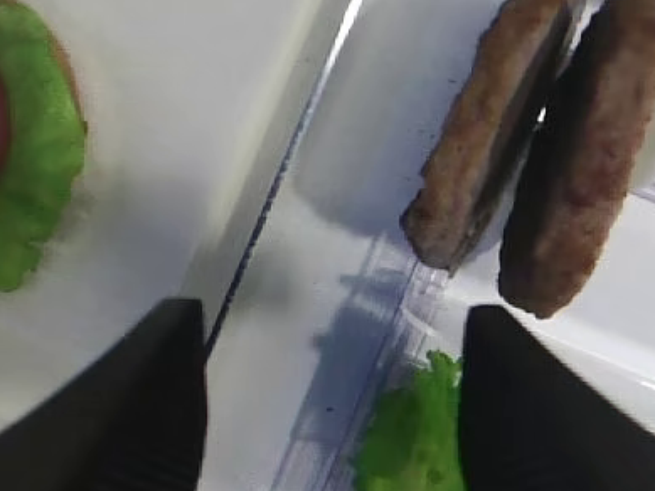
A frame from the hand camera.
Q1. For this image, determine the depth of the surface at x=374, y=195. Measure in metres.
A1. approximately 0.286 m

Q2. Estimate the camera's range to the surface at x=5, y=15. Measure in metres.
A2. approximately 0.273 m

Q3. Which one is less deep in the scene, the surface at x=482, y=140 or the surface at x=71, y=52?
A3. the surface at x=482, y=140

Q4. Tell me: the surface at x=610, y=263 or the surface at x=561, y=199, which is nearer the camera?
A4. the surface at x=561, y=199

